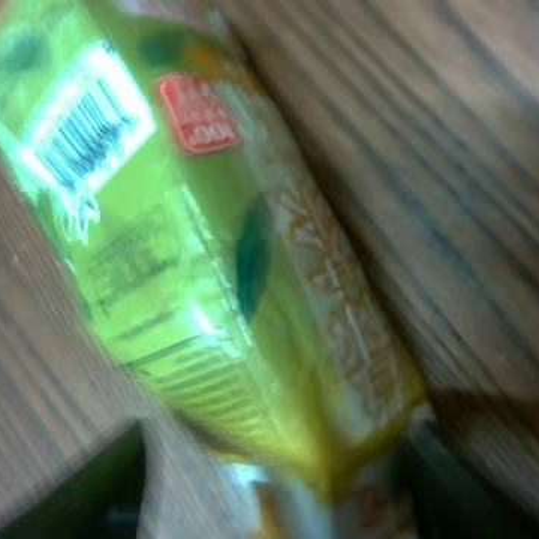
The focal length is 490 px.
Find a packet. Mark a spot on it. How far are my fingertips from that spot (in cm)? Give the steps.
Where the fingertips would meet: at (274, 445), depth ≈ 9.5 cm
Packet: at (132, 120), depth ≈ 8.0 cm
Forward = object depth - fingertip depth = 8.0 - 9.5 = -1.5 cm
Right of the fingertips ≈ -2.4 cm
Down from the fingertips ≈ -5.9 cm
Distance = sqrt(forward^2 + right^2 + down^2) = sqrt((-1.5)^2 + (-2.4)^2 + (-5.9)^2) = 6.5 cm
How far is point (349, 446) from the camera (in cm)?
8.1
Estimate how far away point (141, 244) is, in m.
0.084
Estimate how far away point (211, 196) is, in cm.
7.9
